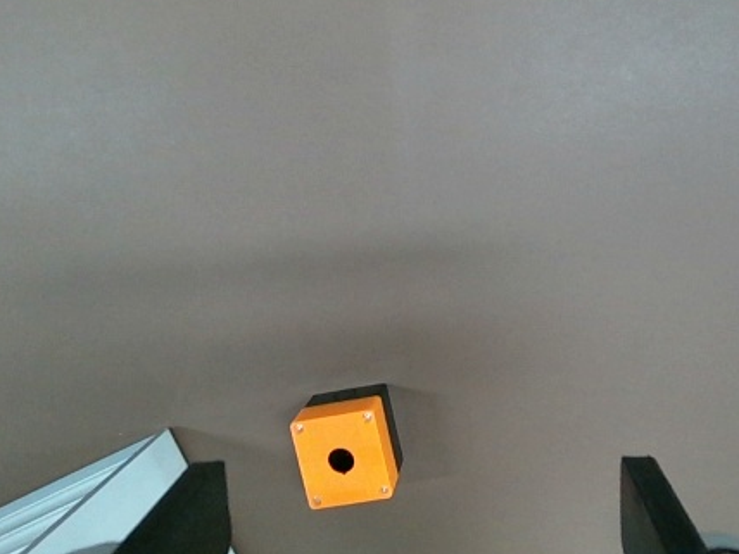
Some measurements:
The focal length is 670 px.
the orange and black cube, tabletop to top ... 0.060 m
